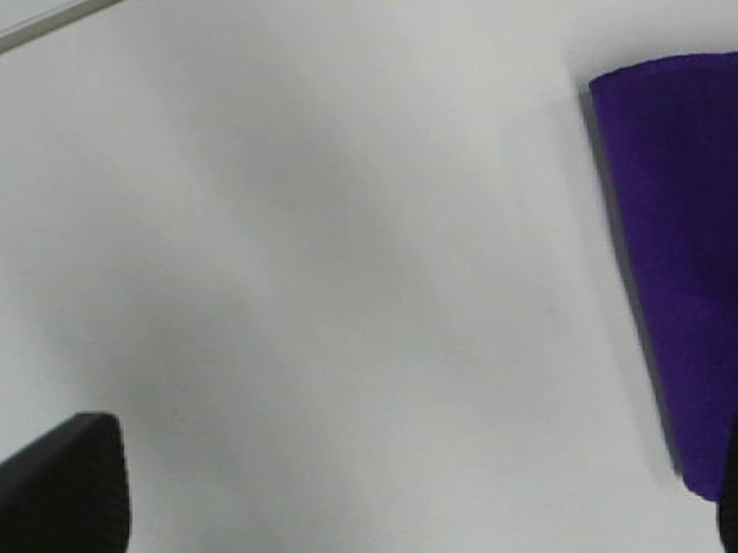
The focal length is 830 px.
The scene depth at the spot at (262,466) is 11.2 inches.
The scene depth at the spot at (366,552) is 11.2 inches.
The scene depth at the spot at (294,56) is 11.7 inches.
The scene depth at the spot at (148,361) is 11.2 inches.
The scene depth at the spot at (472,114) is 11.9 inches.
